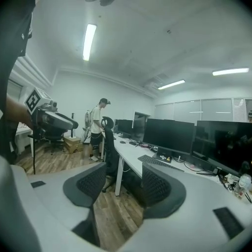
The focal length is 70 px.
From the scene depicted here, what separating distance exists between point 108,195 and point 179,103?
13.017 ft

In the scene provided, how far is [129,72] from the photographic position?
2.990 m

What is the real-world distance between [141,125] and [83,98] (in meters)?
2.655

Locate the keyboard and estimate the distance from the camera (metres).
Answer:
(160, 163), 0.610 metres

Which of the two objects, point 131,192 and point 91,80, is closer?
point 131,192

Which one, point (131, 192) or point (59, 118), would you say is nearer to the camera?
point (59, 118)

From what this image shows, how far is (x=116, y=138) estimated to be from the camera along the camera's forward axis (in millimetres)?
1582

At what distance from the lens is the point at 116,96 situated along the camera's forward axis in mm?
3315

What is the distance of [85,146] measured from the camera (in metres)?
2.604

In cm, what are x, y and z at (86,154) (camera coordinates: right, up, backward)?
(-120.5, -88.0, -201.6)

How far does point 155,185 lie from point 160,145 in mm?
797

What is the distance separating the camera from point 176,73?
2617mm

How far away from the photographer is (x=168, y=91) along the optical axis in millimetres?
3433

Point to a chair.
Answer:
(109, 147)

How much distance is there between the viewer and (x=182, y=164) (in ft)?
2.035

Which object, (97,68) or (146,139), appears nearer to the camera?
(146,139)

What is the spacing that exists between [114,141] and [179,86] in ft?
12.499

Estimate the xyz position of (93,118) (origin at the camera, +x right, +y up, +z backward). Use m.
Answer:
(-0.697, 0.164, -1.498)

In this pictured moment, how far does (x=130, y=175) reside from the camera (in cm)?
137.5
